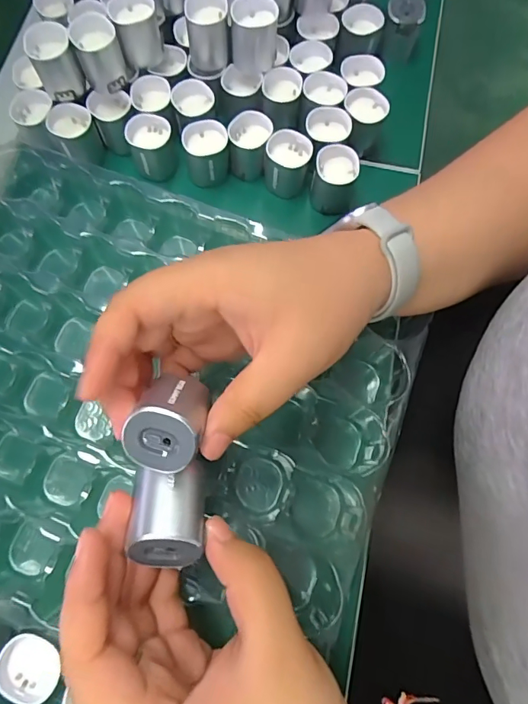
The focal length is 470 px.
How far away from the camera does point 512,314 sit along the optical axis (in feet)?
0.704

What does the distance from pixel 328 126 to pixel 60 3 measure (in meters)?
0.229

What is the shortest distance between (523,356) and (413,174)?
7.90 inches

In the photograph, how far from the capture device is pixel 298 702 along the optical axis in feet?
0.563

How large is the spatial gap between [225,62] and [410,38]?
0.479 ft

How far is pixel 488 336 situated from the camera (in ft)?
0.735

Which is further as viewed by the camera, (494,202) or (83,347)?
(83,347)

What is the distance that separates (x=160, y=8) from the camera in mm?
330

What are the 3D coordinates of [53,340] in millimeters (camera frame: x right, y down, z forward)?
(-141, -8, 305)

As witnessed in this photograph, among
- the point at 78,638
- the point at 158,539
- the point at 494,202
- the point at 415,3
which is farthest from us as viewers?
the point at 415,3

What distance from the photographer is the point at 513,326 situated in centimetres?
20.9

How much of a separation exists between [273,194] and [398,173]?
0.094 metres

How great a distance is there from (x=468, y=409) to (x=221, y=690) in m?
0.153

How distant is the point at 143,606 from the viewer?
20.3cm

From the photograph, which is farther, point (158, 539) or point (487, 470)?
point (487, 470)

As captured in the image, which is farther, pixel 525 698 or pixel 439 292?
pixel 439 292

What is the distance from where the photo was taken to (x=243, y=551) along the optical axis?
184 mm

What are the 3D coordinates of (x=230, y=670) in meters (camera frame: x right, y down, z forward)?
(-0.012, 0.113, 0.168)

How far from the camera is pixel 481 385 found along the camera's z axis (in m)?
0.216

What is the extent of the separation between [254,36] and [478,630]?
346 millimetres

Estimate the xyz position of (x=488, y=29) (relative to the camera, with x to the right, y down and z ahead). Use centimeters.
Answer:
(64.3, -93.0, 135.8)

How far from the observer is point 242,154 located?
1.027 ft

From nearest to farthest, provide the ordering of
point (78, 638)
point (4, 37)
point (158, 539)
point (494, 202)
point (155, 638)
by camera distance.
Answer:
point (78, 638) → point (158, 539) → point (155, 638) → point (494, 202) → point (4, 37)
